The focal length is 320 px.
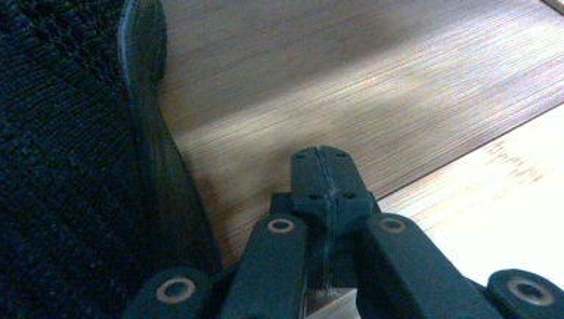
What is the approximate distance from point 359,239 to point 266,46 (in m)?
0.108

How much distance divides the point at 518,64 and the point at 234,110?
0.424 ft

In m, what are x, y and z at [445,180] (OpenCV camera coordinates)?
(0.060, 0.008, 0.116)

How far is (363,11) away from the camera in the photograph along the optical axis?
0.532ft

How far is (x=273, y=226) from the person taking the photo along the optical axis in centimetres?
7.2

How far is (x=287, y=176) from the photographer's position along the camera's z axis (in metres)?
0.119

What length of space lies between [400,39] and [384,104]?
0.134 ft

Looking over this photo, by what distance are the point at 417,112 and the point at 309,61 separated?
2.06 inches

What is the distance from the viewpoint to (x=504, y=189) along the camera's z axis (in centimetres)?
11.4

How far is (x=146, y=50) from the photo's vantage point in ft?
0.373

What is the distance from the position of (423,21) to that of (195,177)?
13.2 centimetres

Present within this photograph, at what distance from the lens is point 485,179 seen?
11.6cm

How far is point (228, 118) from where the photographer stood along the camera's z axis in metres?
0.132

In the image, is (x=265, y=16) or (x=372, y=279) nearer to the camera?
(x=372, y=279)

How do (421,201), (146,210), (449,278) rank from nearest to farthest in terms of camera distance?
1. (449,278)
2. (146,210)
3. (421,201)

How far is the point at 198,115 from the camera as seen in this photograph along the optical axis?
133 millimetres

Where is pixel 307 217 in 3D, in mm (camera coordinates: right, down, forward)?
(6, 14, 77)

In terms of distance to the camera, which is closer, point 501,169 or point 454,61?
point 501,169

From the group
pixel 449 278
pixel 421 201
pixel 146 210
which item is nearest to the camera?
pixel 449 278

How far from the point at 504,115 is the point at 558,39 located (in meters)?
0.059

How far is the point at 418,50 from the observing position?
14.8cm

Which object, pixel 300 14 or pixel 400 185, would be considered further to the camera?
pixel 300 14

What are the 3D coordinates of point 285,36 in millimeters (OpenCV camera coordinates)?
(2, -59, 155)
